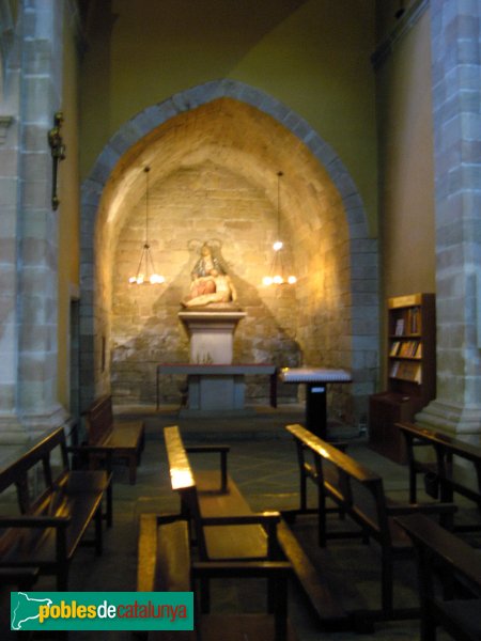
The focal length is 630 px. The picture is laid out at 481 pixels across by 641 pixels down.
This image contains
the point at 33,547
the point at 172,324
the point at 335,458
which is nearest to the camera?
the point at 33,547

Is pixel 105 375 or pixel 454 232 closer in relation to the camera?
pixel 454 232

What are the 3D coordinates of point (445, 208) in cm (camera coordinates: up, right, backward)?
(100, 184, -570)

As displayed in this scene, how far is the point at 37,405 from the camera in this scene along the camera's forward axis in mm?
5117

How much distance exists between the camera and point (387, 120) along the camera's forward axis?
25.7 ft

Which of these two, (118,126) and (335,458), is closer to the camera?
(335,458)

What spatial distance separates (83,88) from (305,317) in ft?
16.8

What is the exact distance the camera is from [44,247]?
5.18 metres

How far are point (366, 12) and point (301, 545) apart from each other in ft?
23.4

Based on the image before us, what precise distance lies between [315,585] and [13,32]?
475 cm

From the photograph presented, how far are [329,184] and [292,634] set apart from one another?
273 inches

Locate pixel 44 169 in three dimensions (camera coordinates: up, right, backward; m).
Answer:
(1.24, -1.61, -5.20)

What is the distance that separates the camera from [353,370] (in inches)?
311

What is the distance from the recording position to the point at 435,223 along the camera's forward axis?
6023 mm

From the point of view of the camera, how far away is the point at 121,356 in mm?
11109

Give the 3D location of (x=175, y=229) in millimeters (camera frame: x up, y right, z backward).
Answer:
(1642, -1162, -11383)

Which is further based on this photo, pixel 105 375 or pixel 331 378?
pixel 105 375

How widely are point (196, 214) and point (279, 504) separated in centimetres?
771

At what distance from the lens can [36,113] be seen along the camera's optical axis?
5.22 m

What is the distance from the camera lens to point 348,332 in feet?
26.4

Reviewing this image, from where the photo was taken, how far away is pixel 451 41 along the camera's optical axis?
18.5ft

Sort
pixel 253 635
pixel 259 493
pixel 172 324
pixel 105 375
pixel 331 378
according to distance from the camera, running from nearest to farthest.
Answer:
1. pixel 253 635
2. pixel 259 493
3. pixel 331 378
4. pixel 105 375
5. pixel 172 324

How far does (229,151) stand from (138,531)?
7.55 meters
